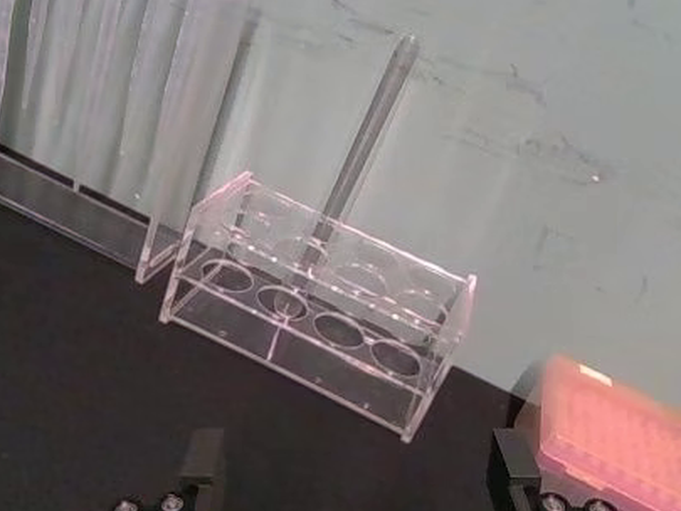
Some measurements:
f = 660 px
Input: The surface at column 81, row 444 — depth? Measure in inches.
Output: 11.0 inches
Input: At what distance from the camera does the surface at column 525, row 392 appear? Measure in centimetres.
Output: 43.2 centimetres
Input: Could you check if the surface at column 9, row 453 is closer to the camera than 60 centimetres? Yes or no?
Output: Yes
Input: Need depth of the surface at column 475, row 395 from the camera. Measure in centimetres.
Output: 41.6 centimetres
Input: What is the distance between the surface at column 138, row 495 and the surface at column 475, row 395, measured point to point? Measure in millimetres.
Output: 222 millimetres
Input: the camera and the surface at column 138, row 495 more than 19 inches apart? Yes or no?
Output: No
